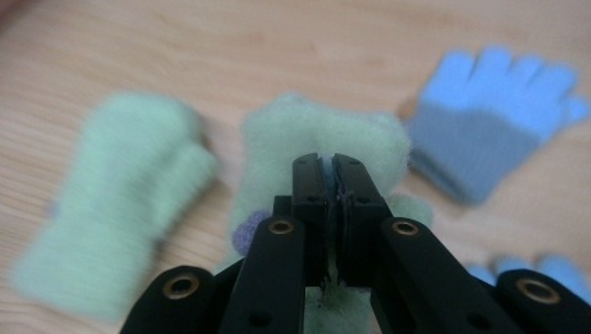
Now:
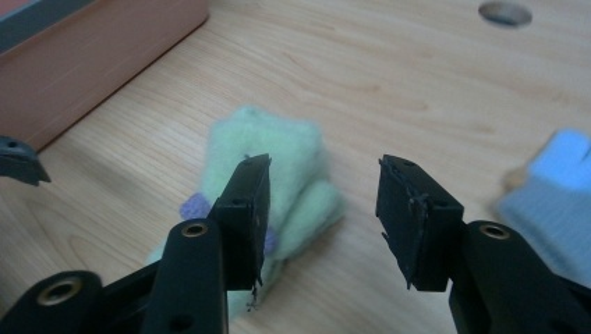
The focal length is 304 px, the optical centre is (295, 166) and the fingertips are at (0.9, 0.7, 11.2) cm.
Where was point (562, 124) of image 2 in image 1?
[448, 47]
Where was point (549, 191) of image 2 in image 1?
[440, 116]
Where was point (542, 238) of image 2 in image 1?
[433, 164]
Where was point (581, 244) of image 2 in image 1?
[468, 162]
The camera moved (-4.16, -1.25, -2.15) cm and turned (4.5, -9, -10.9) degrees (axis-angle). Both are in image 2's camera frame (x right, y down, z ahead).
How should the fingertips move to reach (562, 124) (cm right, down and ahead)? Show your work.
Match in image 1: (448, 47)
Lens distortion: small
Without the rotation = (448, 47) rotated by (-4.5, 9, 10.9) degrees = (528, 101)
Shift in x = 528 - 562 = -34 px
Pixels from centre = 528 - 295 = 233 px
Depth = (focal length * move right - pixels from centre * move ahead) / shift = (304 * (-4.16) - 233 * (-2.15)) / (-34) = (-1264.64 - (-500.95)) / (-34) = -763.69 / (-34) = 22.5 cm
Right of the camera: about 20.0 cm
Down from the camera: about -3.1 cm
From the fingertips = (right, down, depth) - fingertips = (20.0, -3.1, 22.5) - (0.9, 0.7, 11.2) = (19.1, -3.8, 11.3) cm
Between the fingers? no
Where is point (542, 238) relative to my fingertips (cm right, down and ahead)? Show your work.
Match in image 1: (433, 164)
Lens distortion: small
Without the rotation = (433, 164) rotated by (-4.5, 9, 10.9) degrees = (492, 222)
Shift in x = 492 - 542 = -50 px
Pixels from centre = 492 - 295 = 197 px
Depth = (focal length * move right - pixels from centre * move ahead) / shift = (304 * (-4.16) - 197 * (-2.15)) / (-50) = (-1264.64 - (-423.55)) / (-50) = -841.09 / (-50) = 16.8 cm
Right of the camera: about 13.9 cm
Down from the camera: about 4.0 cm
From the fingertips = (right, down, depth) - fingertips = (13.9, 4.0, 16.8) - (0.9, 0.7, 11.2) = (13.0, 3.3, 5.6) cm
Between the fingers? no
